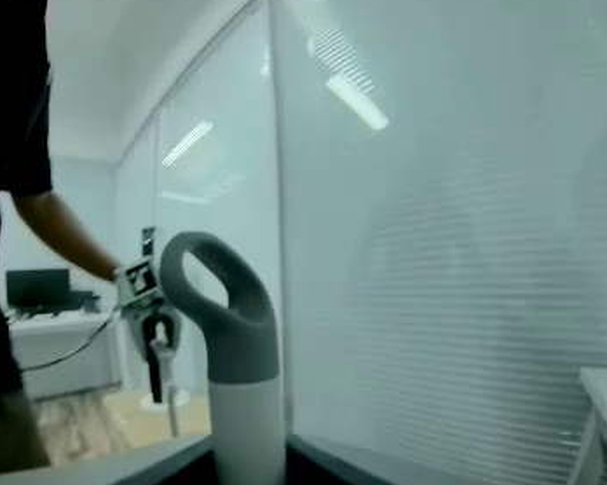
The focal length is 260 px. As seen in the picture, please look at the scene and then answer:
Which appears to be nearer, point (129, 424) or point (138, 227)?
point (129, 424)

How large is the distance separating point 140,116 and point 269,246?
2030mm

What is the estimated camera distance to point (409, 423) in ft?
1.877

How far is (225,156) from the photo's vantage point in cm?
117.1

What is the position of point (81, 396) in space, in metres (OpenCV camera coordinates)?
(-2.096, 1.362, 1.664)

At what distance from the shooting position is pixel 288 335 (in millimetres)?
863

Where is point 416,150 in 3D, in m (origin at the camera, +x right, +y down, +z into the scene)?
(0.286, -0.239, 0.671)

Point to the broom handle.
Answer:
(243, 440)

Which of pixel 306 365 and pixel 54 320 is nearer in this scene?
pixel 306 365

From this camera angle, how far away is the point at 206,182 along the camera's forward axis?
4.123ft

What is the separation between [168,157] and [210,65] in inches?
24.12

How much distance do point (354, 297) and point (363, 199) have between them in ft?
0.895

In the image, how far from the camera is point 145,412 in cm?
92.0

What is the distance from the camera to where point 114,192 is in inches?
100.29

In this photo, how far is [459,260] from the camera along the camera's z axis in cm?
57.7

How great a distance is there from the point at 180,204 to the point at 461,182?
1.341 m

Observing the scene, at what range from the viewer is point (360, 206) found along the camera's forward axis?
2.482 feet

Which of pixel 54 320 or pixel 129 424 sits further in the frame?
pixel 54 320
